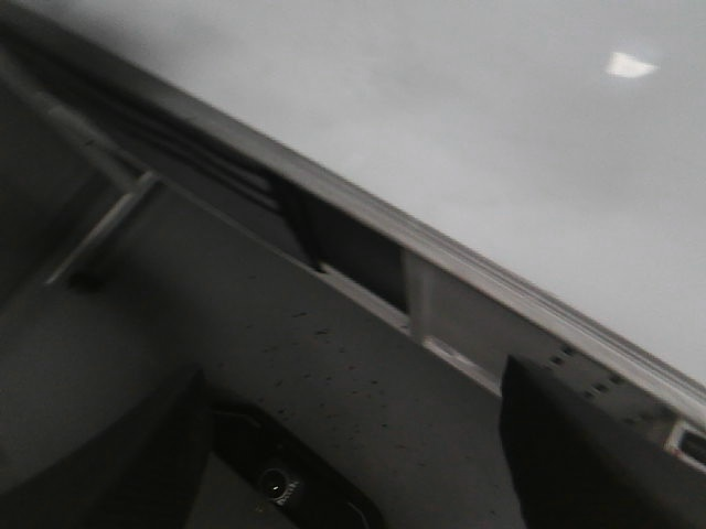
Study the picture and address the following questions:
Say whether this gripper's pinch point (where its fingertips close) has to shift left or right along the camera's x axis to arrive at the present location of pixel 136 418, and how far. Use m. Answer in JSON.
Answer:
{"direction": "left", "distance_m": 0.037}

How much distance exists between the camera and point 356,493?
98.8 centimetres

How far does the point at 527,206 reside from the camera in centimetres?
27.4

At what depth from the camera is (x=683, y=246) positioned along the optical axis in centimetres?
24.3

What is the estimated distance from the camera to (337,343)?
45.18 inches

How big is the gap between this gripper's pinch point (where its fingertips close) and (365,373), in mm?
1022

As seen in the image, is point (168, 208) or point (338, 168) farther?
point (168, 208)

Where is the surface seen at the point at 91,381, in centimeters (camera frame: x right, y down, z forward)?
(-58.2, 28.2, 119.0)

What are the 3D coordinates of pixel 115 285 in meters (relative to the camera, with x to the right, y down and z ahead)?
(-0.561, 0.076, 1.259)

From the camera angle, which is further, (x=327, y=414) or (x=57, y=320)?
(x=57, y=320)

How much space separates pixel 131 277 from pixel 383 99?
1116 millimetres

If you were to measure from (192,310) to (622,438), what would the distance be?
3.972 feet

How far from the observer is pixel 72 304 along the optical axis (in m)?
1.256

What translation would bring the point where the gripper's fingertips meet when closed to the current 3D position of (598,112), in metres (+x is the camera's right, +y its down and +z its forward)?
(0.106, -0.094, 0.123)

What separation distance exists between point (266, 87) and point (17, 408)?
1.182 m

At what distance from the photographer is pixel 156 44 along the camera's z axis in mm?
364

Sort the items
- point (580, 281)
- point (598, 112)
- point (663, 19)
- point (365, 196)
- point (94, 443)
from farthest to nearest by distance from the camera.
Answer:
1. point (365, 196)
2. point (580, 281)
3. point (598, 112)
4. point (663, 19)
5. point (94, 443)

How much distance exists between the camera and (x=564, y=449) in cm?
8.8

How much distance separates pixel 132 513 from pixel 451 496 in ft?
3.422

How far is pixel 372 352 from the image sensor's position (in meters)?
1.131

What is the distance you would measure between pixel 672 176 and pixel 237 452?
87.9cm

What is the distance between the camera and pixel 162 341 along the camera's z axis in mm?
1202

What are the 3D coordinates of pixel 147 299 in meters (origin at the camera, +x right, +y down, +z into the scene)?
(-0.480, 0.105, 1.239)

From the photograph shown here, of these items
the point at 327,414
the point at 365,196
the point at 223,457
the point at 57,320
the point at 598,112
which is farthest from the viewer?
the point at 57,320

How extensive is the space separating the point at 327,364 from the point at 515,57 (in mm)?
951

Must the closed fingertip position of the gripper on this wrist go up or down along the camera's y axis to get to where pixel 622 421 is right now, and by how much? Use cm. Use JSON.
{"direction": "down", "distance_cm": 12.5}

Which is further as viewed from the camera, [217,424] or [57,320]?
[57,320]
